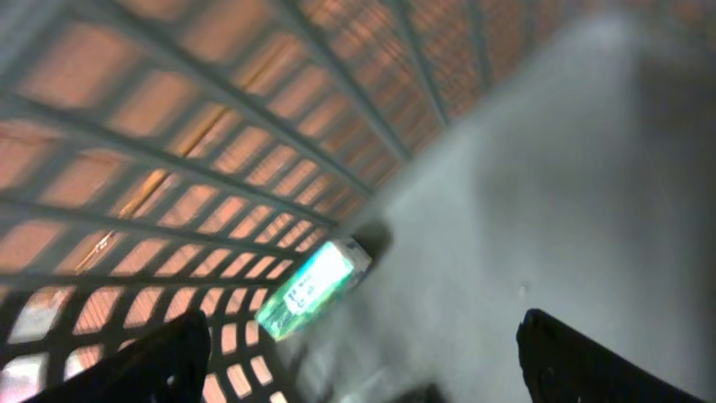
Query: Need the closer of the surface at x=677, y=301 and the surface at x=521, y=63 to the camera.
Result: The surface at x=677, y=301.
Query: Given 5 centimeters, is the surface at x=101, y=132 nearer the camera than that? Yes or no?
Result: No.
Query: Report the depth value at the surface at x=149, y=218. (in centimeters)
Result: 15 centimeters.
